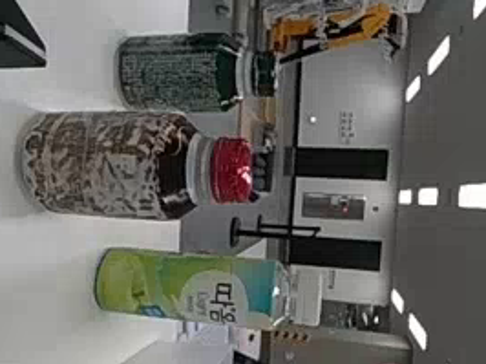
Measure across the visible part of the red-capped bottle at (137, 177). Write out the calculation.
Physical size: about 6.1 cm
Edges: (137, 112), (137, 218)
Size in the image = 218 - 112 = 106 px
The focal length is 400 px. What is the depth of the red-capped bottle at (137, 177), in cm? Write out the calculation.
Depth = focal length * physical size / size in the image = 400 * 6.1 / 106 = 23.0 cm
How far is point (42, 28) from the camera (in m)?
0.248
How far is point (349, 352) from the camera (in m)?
7.564
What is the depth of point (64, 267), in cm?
28.6
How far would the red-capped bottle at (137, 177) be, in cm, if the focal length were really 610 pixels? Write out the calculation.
Depth = focal length * physical size / size in the image = 610 * 6.1 / 106 = 35.1 cm
